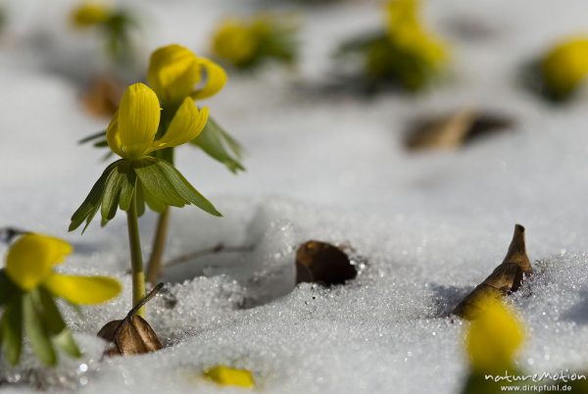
What would you say the width of the green stem at (135,256) is? 0.3cm.
What length does the yellow winter aconite flower at (41,272) have? 2.9cm.
Okay, and how long is the yellow flower petal at (82,288)? 1.9cm.
What's the range from the camera to the yellow winter aconite flower at (41,272)? 32.4cm.
Straight-line distance, the green stem at (135,256) to the dried brown leaf at (499,277)? 10.9cm.
Depth estimate for the dried plant debris at (455,129), please. 63.1cm.
